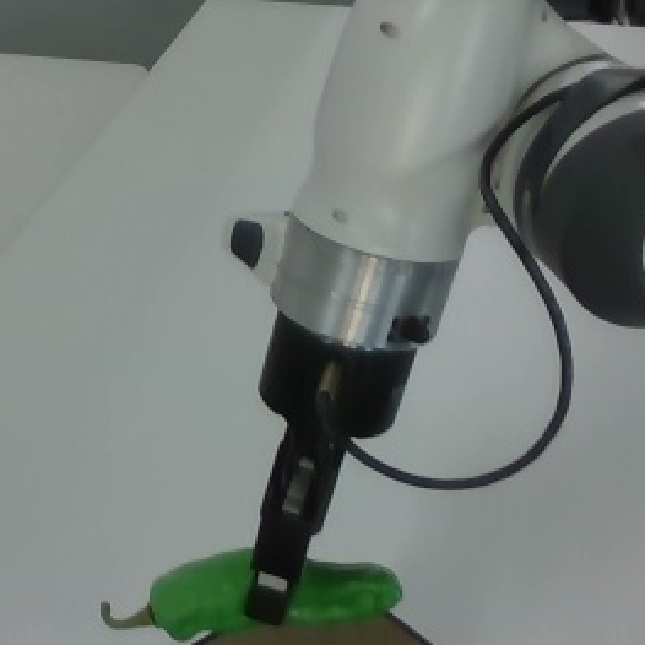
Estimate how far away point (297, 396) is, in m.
0.752
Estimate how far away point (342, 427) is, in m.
0.752
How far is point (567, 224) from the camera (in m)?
0.660
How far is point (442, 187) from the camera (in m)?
0.692
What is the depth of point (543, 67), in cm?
70.4
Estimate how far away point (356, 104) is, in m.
0.686
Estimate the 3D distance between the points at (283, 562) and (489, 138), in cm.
24.1
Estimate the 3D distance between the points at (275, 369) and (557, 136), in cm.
17.9
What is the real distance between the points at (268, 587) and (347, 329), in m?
0.164
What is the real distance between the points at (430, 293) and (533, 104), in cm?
10.0
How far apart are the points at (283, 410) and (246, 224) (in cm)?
10.1
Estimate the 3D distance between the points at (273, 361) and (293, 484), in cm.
6.3
